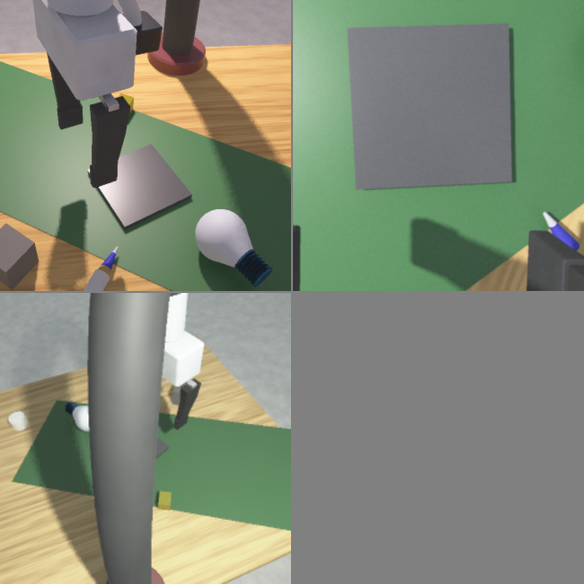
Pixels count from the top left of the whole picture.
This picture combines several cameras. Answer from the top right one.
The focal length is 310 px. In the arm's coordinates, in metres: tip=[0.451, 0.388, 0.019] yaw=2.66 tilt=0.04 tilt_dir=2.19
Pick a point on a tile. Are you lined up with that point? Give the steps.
Tile: at (430, 104)
Going straight down, the gripper lands at: (407, 206)
Gap right in the image: about 0.011 m
Gap up in the image: about 0.060 m
Image right, in the arm's axes = (cos(yaw), sin(yaw)) = (cos(2.66), sin(2.66)) = (-0.886, 0.463)
Image up, in the arm's axes = (-sin(yaw), cos(yaw)) = (-0.463, -0.886)
Move = gap right * image right + gap up * image up = 0.011 * (-0.886, 0.463) + 0.060 * (-0.463, -0.886) = (-0.038, -0.048) m
Goal = tip + move = (0.451, 0.388) + (-0.038, -0.048) = (0.413, 0.340) m
Distance to move = sqrt((-0.038)^2 + (-0.048)^2) = 0.061 m
Lined up (within 0.02 m)? 0.061 >= 0.02, so no
